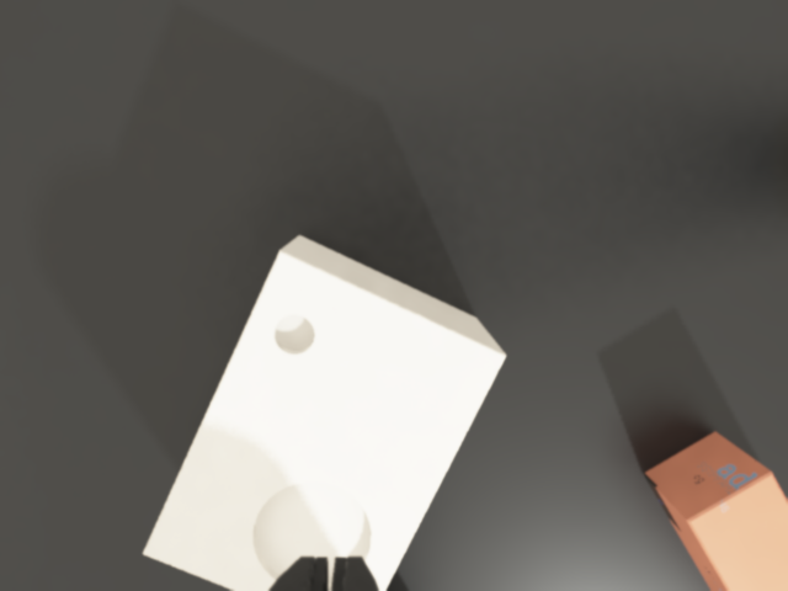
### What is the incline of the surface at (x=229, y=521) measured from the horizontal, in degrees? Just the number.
0

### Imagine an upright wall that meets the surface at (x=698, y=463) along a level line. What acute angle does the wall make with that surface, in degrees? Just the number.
0

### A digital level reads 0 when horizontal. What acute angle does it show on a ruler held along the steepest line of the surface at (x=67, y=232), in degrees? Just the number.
0

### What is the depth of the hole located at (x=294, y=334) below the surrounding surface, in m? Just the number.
0.005

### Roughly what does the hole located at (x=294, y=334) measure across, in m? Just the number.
0.013

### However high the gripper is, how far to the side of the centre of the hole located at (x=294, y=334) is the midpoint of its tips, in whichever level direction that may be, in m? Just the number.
0.029

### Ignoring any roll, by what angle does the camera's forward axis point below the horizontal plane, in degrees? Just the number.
80

